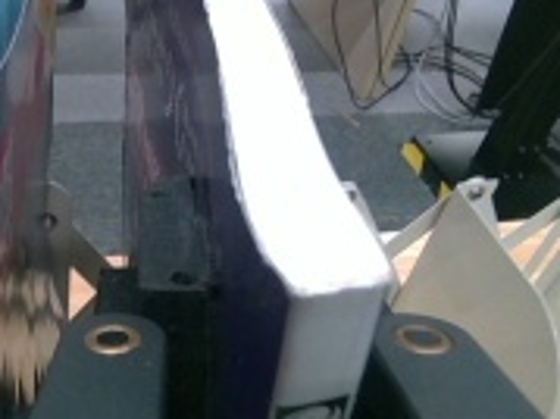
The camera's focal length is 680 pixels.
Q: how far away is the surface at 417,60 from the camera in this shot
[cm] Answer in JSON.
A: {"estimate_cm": 206.2}
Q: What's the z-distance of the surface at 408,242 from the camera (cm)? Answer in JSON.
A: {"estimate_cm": 35.9}
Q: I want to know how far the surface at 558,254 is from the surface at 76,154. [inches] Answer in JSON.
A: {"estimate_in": 47.7}
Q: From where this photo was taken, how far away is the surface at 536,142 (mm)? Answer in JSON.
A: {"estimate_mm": 1649}
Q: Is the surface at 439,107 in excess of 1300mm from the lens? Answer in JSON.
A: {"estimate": true}
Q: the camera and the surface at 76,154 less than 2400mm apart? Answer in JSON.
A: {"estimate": true}
